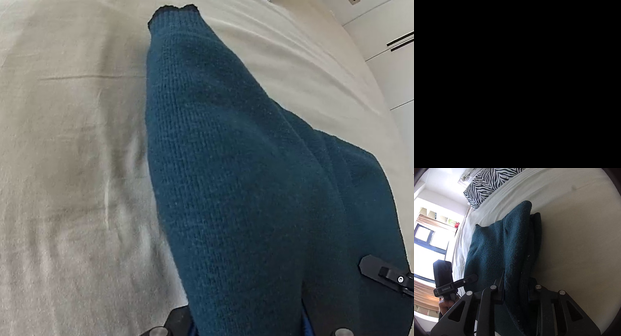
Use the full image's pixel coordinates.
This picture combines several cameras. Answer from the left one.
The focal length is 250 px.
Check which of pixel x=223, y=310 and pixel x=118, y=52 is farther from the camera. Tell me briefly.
Of pixel x=223, y=310 and pixel x=118, y=52, the one with the larger depth is pixel x=118, y=52.
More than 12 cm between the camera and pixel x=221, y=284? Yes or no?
no
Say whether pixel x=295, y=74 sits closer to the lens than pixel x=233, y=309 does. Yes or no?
no
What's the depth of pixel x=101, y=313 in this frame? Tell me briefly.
The range from the camera to pixel x=101, y=313 is 9.6 cm.
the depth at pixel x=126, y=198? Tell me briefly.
Pixel x=126, y=198 appears at a camera distance of 13.2 cm.
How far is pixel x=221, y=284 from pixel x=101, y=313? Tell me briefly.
The actual distance between pixel x=221, y=284 and pixel x=101, y=313 is close to 6.4 cm.
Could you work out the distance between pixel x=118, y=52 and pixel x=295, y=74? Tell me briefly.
The direct distance between pixel x=118, y=52 and pixel x=295, y=74 works out to 25.7 cm.
